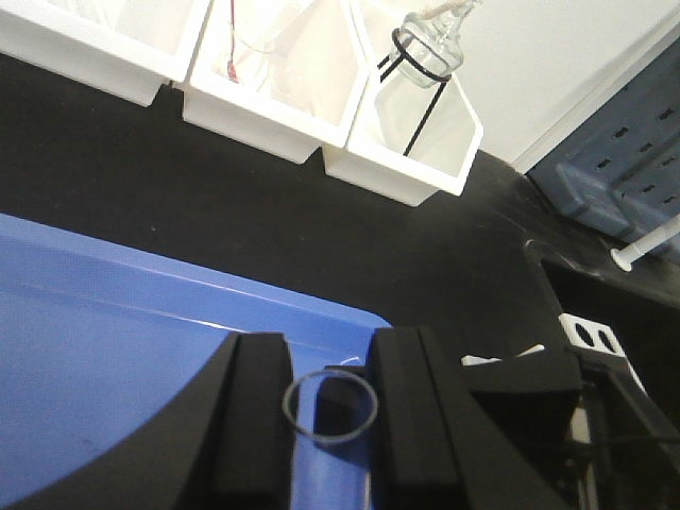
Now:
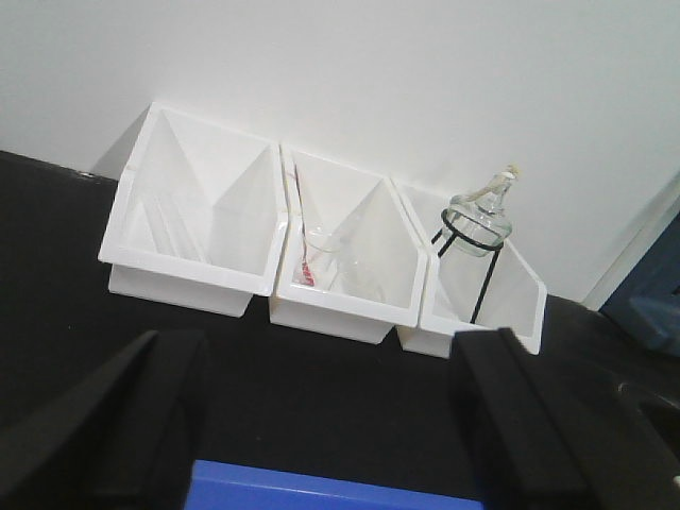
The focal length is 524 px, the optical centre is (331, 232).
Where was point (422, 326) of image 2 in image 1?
[349, 148]
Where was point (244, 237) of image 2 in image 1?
[161, 16]
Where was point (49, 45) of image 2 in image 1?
out of view
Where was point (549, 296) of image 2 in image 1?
[481, 152]
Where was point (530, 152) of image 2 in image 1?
out of view
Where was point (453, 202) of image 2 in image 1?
[407, 19]
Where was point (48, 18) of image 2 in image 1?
out of view
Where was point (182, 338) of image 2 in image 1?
on the gripper
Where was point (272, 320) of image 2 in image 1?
[185, 117]
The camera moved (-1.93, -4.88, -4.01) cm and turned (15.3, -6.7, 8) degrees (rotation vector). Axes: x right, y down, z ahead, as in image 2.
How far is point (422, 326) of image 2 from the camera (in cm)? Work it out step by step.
In image 1: (349, 148)
Lens distortion: small
Corrected for the turn = (349, 148) rotated by (-15.3, 6.7, -8) degrees = (409, 282)
Shift in y = 282 - 326 = -44 px
Pixels from centre = 282 - 232 = 50 px
Depth = (focal length × move down - pixels from centre × move ahead) / shift = (524 × (-4.88) - 50 × (-4.01)) / (-44) = (-2557.12 - (-200.5)) / (-44) = -2356.62 / (-44) = 53.6 cm
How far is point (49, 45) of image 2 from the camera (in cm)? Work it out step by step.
In image 1: out of view, so can't triangulate
Estimated depth ≈ 55.9 cm
